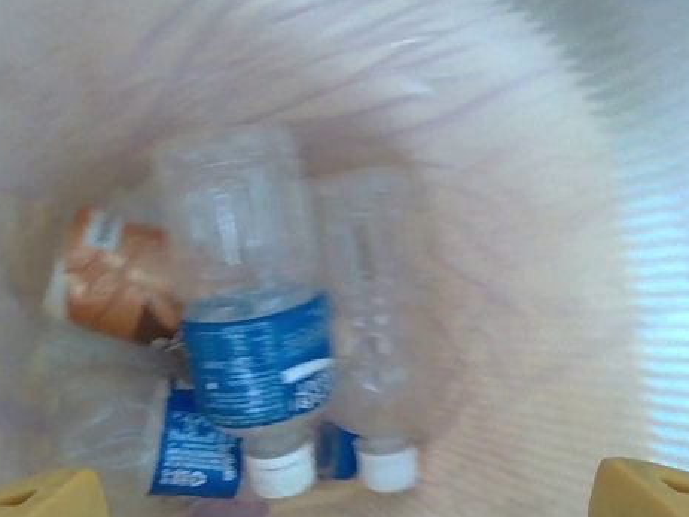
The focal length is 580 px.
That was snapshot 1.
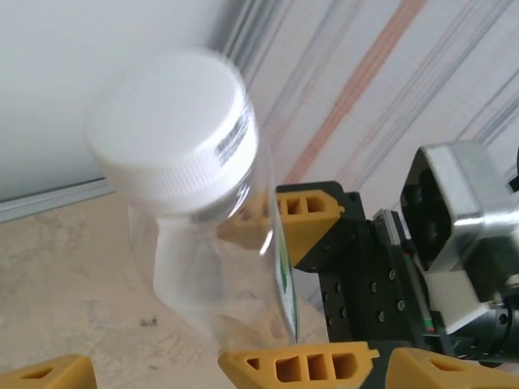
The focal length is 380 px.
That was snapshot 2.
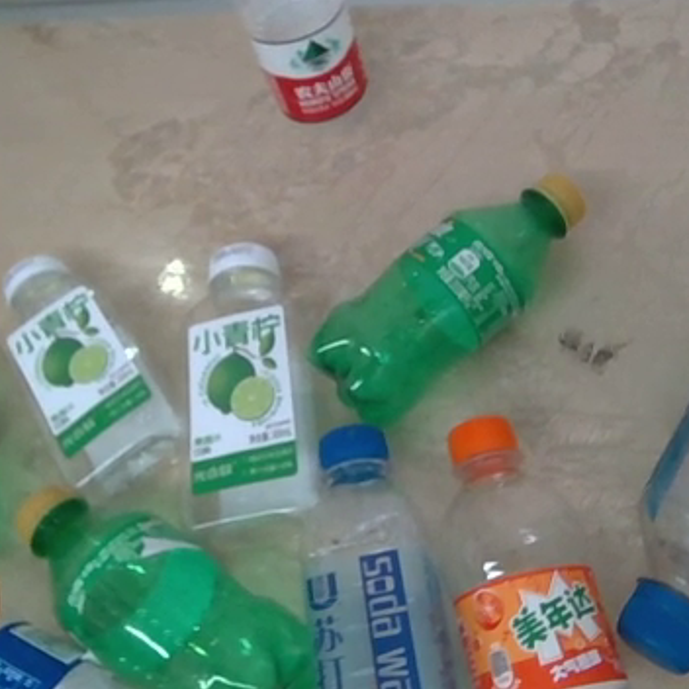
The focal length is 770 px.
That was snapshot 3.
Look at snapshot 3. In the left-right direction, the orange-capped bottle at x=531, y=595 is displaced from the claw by 2 inches right.
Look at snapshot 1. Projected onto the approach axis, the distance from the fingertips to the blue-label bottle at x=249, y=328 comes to 5 inches.
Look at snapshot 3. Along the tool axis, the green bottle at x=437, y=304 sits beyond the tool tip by 10 inches.
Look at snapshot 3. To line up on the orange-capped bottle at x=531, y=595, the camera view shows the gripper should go down.
